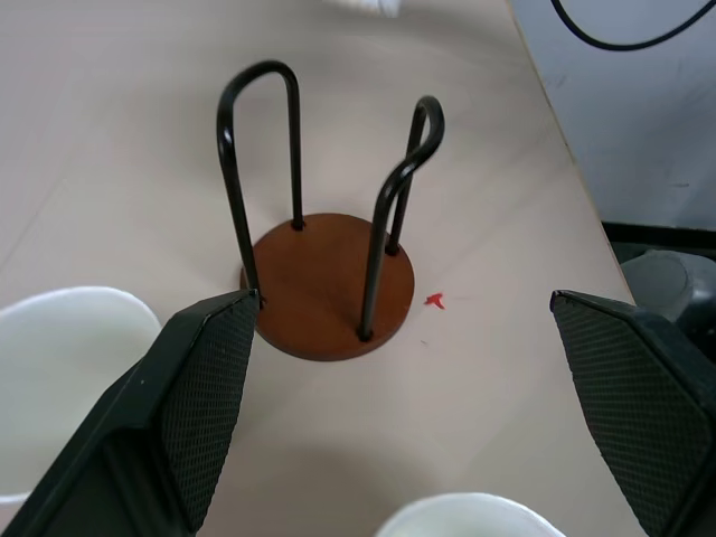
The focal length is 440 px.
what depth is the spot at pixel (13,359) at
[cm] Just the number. 16.9
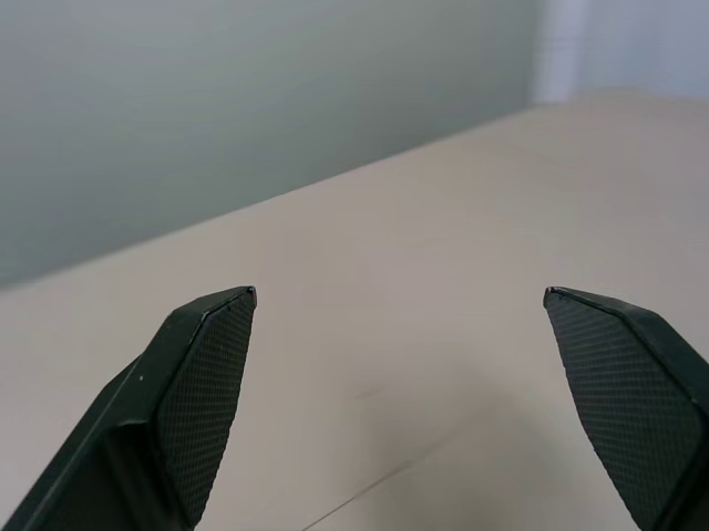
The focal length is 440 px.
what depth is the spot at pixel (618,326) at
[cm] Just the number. 7.5
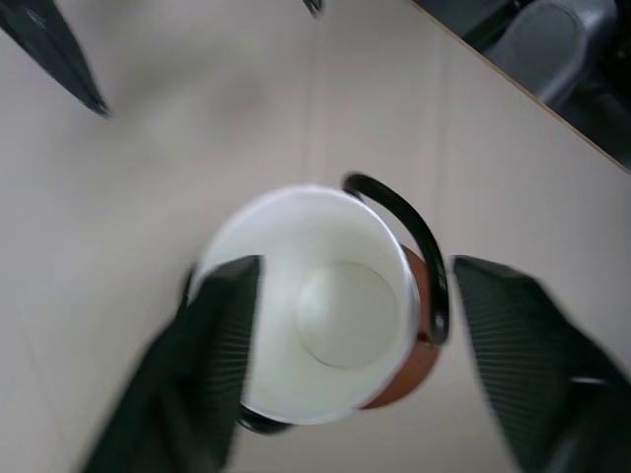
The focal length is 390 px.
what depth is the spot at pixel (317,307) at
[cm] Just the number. 20.5
